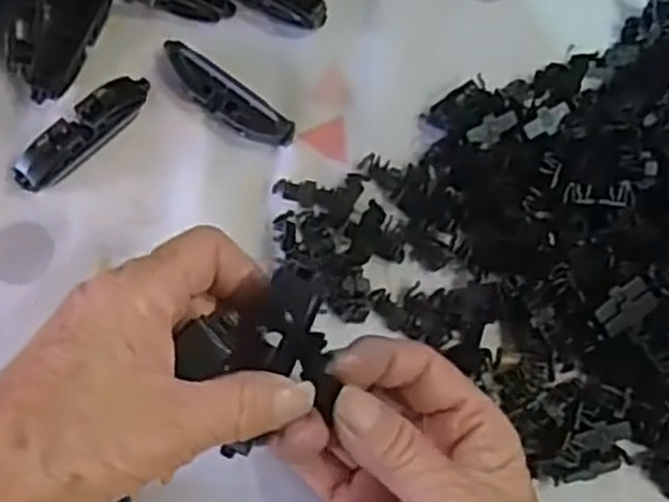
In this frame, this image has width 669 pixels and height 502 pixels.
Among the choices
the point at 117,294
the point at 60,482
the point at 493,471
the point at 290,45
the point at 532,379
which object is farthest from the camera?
the point at 290,45

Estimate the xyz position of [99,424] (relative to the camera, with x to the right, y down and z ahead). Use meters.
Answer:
(-0.069, 0.051, 0.227)

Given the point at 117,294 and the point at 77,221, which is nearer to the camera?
the point at 117,294

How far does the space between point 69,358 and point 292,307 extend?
0.075 m

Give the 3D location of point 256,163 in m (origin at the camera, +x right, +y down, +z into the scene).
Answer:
(-0.040, -0.044, 0.400)

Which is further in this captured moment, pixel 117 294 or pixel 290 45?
pixel 290 45

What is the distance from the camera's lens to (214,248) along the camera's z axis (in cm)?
27.3

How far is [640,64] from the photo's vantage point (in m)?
0.419

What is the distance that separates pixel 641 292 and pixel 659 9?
165mm

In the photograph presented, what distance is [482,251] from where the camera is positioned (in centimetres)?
39.4

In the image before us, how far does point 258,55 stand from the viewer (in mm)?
420

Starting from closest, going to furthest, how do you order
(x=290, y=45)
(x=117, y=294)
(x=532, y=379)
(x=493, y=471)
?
(x=117, y=294), (x=493, y=471), (x=532, y=379), (x=290, y=45)

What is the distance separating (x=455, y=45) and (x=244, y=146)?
12.4 centimetres

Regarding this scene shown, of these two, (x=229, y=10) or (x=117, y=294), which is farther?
(x=229, y=10)

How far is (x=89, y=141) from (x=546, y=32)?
0.247 metres

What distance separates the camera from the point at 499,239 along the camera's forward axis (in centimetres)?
39.4

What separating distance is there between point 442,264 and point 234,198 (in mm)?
107

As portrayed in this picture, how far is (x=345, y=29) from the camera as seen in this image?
429 mm

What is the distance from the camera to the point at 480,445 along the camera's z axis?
28.9cm

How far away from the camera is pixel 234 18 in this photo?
0.424 metres

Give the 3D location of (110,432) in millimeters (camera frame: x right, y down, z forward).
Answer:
(-66, 53, 228)

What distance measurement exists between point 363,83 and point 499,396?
17.3 centimetres

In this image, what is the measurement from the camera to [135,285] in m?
0.249
